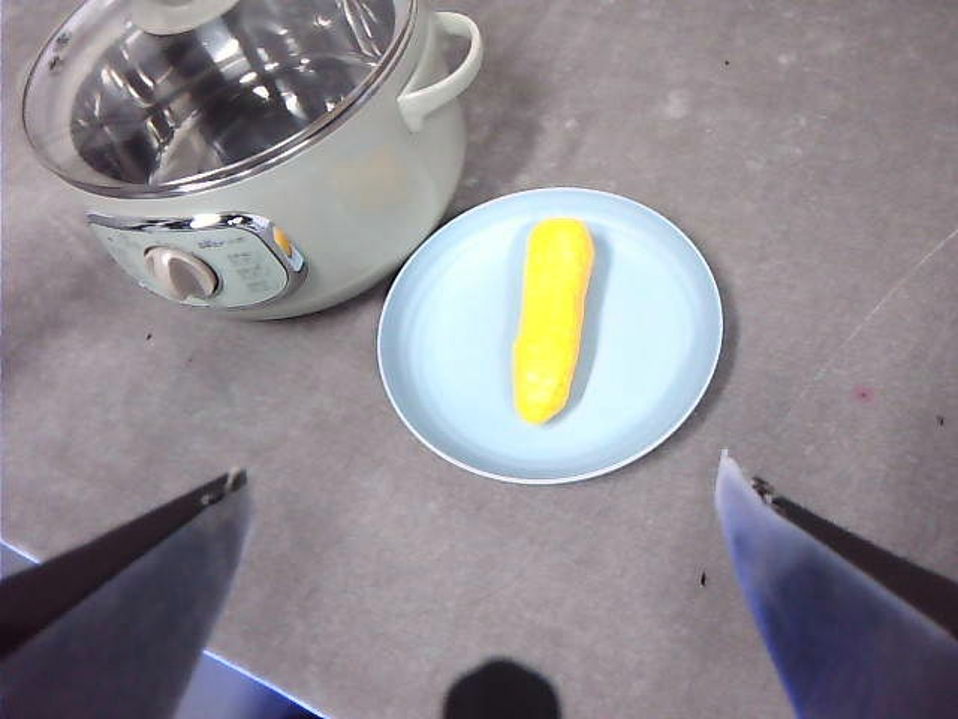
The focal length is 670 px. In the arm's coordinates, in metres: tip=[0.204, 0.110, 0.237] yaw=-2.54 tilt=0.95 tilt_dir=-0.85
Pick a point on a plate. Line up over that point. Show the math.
Plate: at (659, 324)
Going straight down, the gripper lands at: (560, 666)
Error right in the picture ≈ 0.068 m
Error up in the picture ≈ 0.180 m
Picture right, in the arm's axes = (cos(yaw), sin(yaw)) = (cos(-2.54), sin(-2.54)) = (-0.824, -0.566)
Picture up, in the arm's axes = (-sin(yaw), cos(yaw)) = (0.566, -0.824)
Move = error right · picture right + error up · picture up = 0.068 · (-0.824, -0.566) + 0.180 · (0.566, -0.824) = (0.046, -0.187) m
Goal = tip + move = (0.204, 0.110) + (0.046, -0.187) = (0.250, -0.077) m
Length of the move = √(0.046² + (-0.187)²) = 0.193 m
Lined up to begin with (within 0.02 m)? 0.193 ≥ 0.02, so no
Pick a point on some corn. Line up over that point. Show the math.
Corn: at (551, 318)
Going straight down, the gripper lands at: (560, 666)
Error right in the picture ≈ 0.006 m
Error up in the picture ≈ 0.170 m
Picture right, in the arm's axes = (cos(yaw), sin(yaw)) = (cos(-2.54), sin(-2.54)) = (-0.824, -0.566)
Picture up, in the arm's axes = (-sin(yaw), cos(yaw)) = (0.566, -0.824)
Move = error right · picture right + error up · picture up = 0.006 · (-0.824, -0.566) + 0.170 · (0.566, -0.824) = (0.091, -0.143) m
Goal = tip + move = (0.204, 0.110) + (0.091, -0.143) = (0.295, -0.033) m
Length of the move = √(0.091² + (-0.143)²) = 0.169 m
Lined up to begin with (within 0.02 m)? 0.169 ≥ 0.02, so no
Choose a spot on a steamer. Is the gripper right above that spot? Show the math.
Steamer: at (300, 180)
Going straight down, the gripper lands at: (560, 666)
Error right in the picture ≈ -0.116 m
Error up in the picture ≈ 0.213 m
Picture right, in the arm's axes = (cos(yaw), sin(yaw)) = (cos(-2.54), sin(-2.54)) = (-0.824, -0.566)
Picture up, in the arm's axes = (-sin(yaw), cos(yaw)) = (0.566, -0.824)
Move = error right · picture right + error up · picture up = -0.116 · (-0.824, -0.566) + 0.213 · (0.566, -0.824) = (0.216, -0.110) m
Goal = tip + move = (0.204, 0.110) + (0.216, -0.110) = (0.420, 0.000) m
Length of the move = √(0.216² + (-0.110)²) = 0.242 m
Lined up (within 0.02 m)? 0.242 ≥ 0.02, so no
